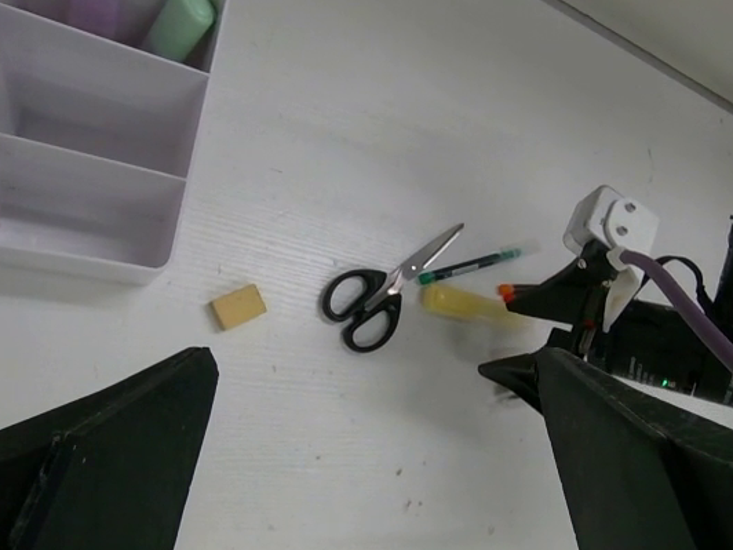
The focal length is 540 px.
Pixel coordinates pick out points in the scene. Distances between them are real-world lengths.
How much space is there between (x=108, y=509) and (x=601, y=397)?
0.094 meters

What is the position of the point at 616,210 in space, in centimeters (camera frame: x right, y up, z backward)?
(14.6, 3.8, -30.9)

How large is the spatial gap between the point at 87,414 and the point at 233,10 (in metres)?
0.393

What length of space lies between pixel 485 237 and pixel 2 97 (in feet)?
1.198

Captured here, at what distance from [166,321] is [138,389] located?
26.6 cm

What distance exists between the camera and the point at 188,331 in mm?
368

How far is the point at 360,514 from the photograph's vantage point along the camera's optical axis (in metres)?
0.402

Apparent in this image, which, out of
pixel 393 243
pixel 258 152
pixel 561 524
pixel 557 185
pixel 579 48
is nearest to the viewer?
pixel 258 152

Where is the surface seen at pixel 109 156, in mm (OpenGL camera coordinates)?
(-165, 76, -357)

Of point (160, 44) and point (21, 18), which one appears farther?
point (160, 44)

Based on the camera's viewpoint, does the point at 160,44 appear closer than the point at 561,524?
Yes

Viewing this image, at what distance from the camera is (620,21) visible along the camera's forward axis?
0.628 meters

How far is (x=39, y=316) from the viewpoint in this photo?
331 mm

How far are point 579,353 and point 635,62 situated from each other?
0.470 m

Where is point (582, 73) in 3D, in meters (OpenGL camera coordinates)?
(0.238, 0.222, -0.589)

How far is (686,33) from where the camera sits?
633mm

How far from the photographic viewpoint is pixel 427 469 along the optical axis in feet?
1.420

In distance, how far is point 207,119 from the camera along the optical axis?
397 mm

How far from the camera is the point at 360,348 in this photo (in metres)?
0.417

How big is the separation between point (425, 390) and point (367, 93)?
0.253 meters

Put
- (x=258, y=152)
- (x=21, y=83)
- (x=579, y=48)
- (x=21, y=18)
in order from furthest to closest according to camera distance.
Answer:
(x=579, y=48) → (x=258, y=152) → (x=21, y=83) → (x=21, y=18)

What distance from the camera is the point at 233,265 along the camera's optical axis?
38.8 cm

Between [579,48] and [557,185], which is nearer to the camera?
[557,185]
